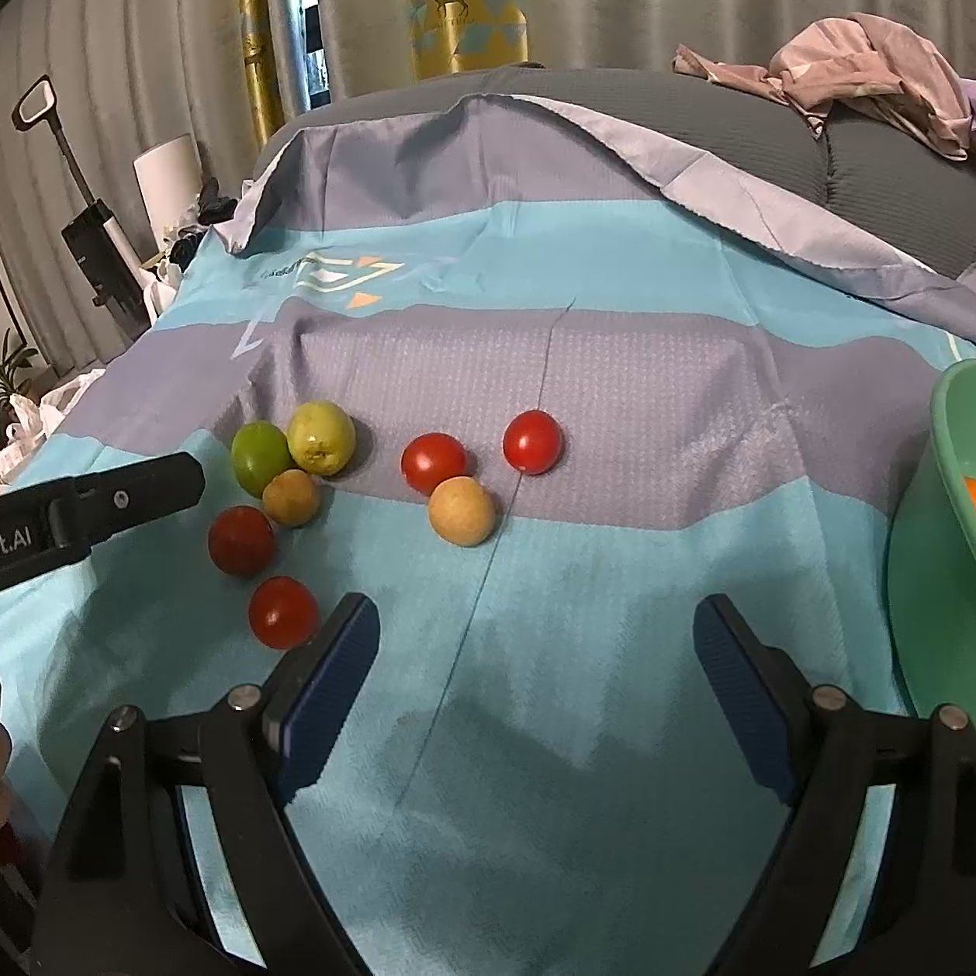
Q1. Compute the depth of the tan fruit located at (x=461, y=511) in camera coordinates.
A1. 182 mm

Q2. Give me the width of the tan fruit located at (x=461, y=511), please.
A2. 29 mm

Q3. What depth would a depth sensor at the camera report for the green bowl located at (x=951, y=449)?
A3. 104 mm

